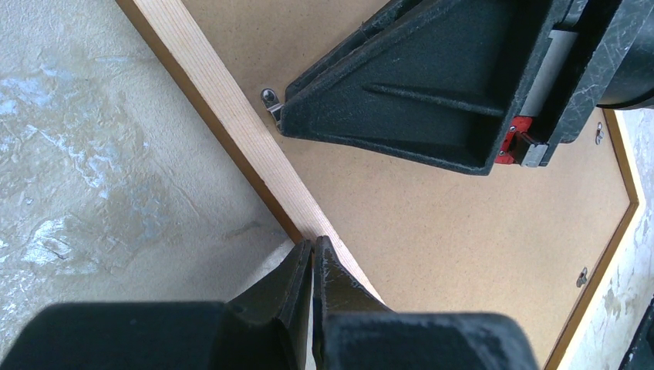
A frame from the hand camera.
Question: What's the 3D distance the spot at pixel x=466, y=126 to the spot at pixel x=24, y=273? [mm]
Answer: ~167mm

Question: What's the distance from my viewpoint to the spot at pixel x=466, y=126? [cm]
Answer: ~12.5cm

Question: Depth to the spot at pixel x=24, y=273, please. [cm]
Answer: ~11.4cm

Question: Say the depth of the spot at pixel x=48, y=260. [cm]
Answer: ~11.7cm

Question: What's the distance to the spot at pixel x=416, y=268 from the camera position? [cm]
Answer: ~20.0cm

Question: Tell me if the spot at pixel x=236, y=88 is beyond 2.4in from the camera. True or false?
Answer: true

